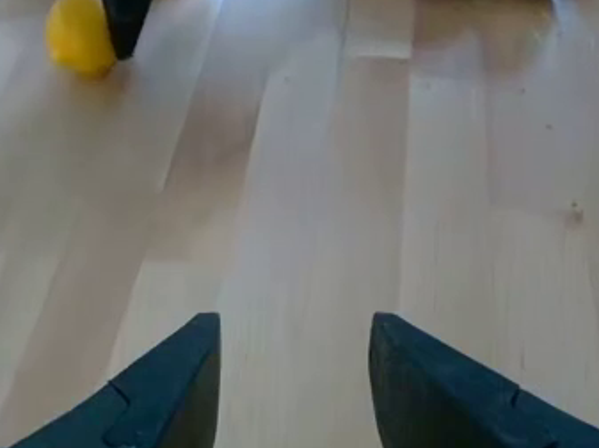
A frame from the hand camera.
Which side of the yellow lemon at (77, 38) is its near side to the gripper, right or left, as the camera sees it?
Answer: right
From which side should air be blown at the yellow lemon to move it away from the photo's middle, right or left?
Answer: right
